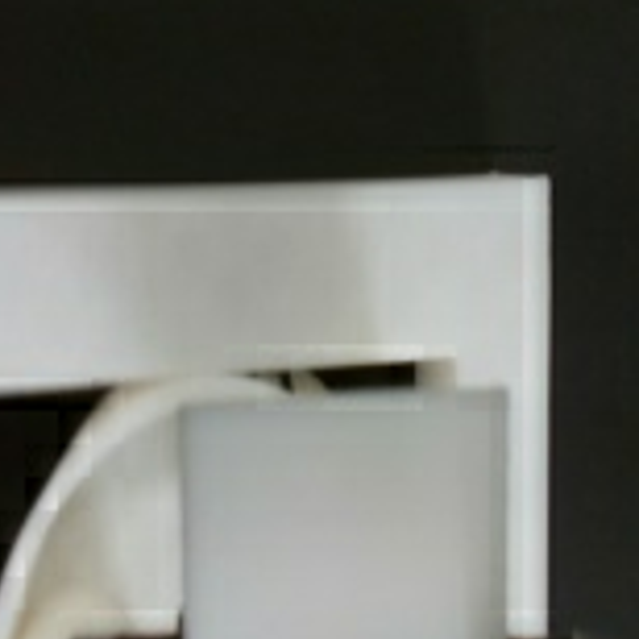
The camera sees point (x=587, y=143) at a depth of 171mm.
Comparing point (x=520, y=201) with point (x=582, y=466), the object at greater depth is point (x=582, y=466).
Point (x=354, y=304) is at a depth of 135mm.
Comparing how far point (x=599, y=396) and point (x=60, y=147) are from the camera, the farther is point (x=599, y=396).
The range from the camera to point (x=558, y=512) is 178mm.
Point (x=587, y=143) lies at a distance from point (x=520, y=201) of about 43mm.
